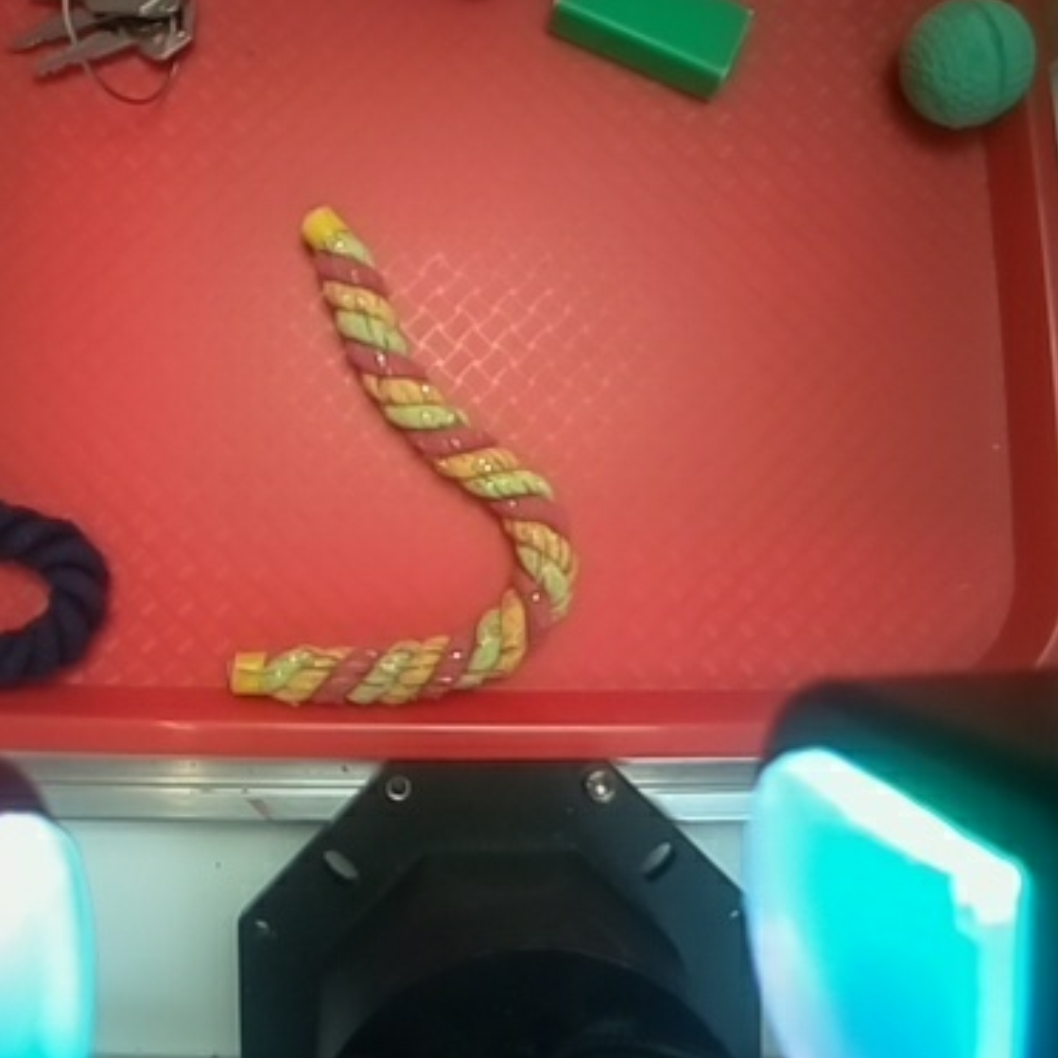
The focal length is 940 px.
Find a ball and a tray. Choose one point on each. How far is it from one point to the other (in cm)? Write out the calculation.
Ball: pixel (965, 58), depth ≈ 29.0 cm
Tray: pixel (412, 713), depth ≈ 28.5 cm
Gap in the image plane ≈ 27.4 cm
Depth gap = 29.0 - 28.5 = 0.5 cm
Total distance = √(gap in the image plane² + depth gap²) = √(27.4² + 0.5²) = 27.4 cm
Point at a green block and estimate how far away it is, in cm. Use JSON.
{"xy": [653, 15], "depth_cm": 30.4}
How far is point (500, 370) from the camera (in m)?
0.30
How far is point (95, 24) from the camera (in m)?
0.31
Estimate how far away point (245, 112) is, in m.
0.31
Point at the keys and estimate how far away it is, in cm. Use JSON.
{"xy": [106, 15], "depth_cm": 30.6}
